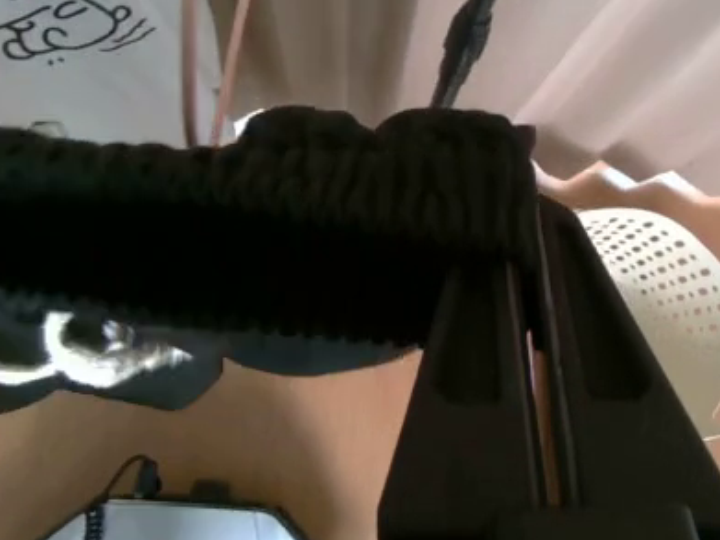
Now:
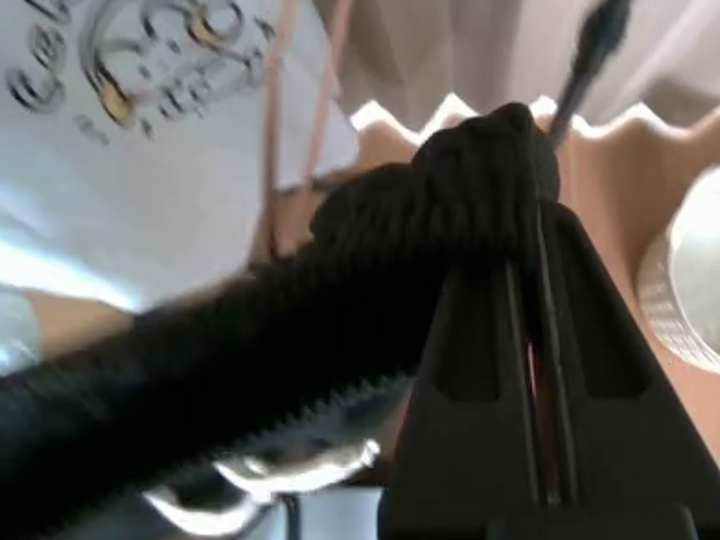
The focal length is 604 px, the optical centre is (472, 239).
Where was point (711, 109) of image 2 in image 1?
[585, 165]
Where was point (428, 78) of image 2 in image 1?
[319, 93]
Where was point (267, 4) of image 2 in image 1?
out of view
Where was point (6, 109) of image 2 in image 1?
out of view
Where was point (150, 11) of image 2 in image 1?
out of view
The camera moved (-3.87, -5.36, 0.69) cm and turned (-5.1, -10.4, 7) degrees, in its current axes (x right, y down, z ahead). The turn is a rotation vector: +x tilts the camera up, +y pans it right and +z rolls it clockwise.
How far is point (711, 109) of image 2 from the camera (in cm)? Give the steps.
Same point in image 1: (585, 165)
Lens distortion: small
Corrected for the turn = (585, 165) rotated by (5.1, 10.4, -7) degrees = (692, 83)
Parallax in y = 83 - 109 = -26 px
Pixels from centre = 83 - 239 = -156 px
Depth = (focal length · move down - pixels from centre · move ahead) / parallax = (604 · (-5.36) - (-156) · 0.69) / (-26) = (-3237.44 - (-107.64)) / (-26) = -3129.8 / (-26) = 120.4 cm
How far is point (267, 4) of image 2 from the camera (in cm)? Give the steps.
Same point in image 1: out of view, so can't triangulate
Estimated depth ≈ 59.3 cm
